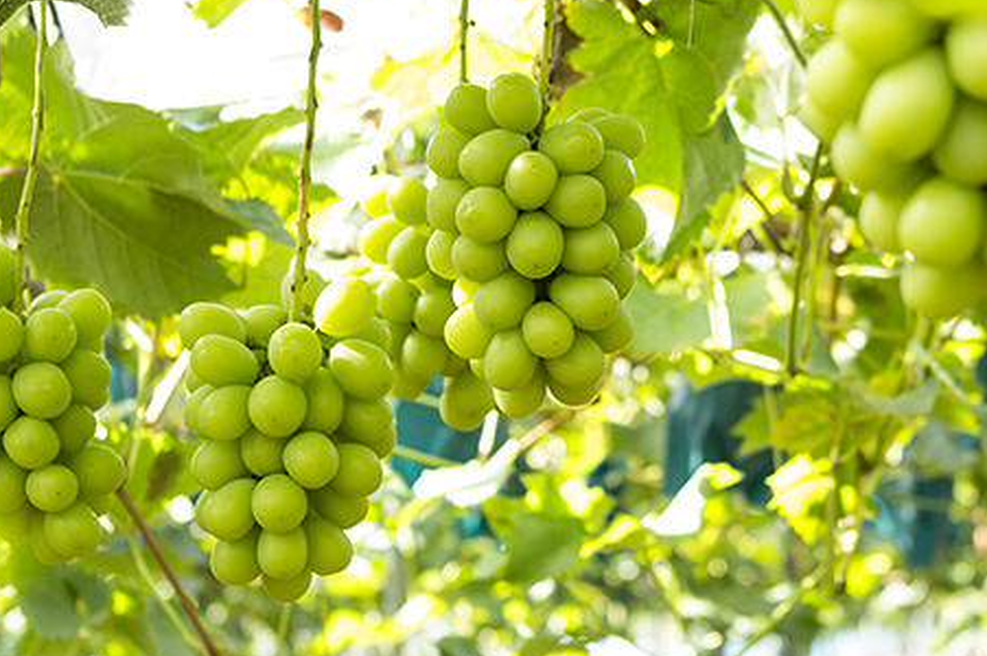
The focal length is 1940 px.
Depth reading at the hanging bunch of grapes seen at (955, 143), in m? Approximately 0.717 m.
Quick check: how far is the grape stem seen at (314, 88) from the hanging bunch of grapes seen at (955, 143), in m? Approximately 0.427 m.
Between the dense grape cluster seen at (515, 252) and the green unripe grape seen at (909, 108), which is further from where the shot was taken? The dense grape cluster.
